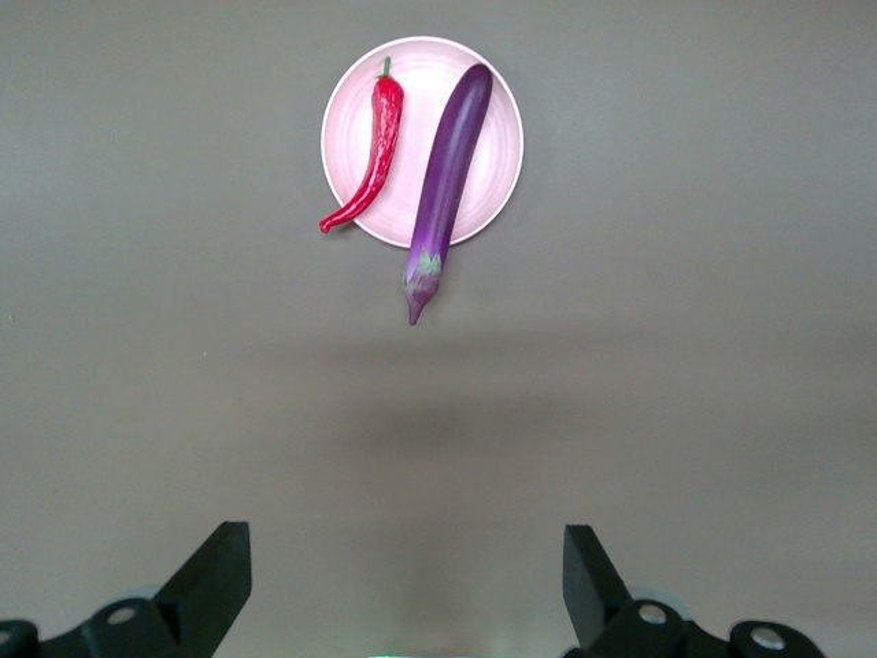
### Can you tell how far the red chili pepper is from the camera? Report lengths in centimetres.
50.6

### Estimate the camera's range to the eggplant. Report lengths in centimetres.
49.2

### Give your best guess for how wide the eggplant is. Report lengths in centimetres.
3.8

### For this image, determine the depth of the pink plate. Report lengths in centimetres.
51.5

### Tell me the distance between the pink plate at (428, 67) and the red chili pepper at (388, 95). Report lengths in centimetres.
5.0

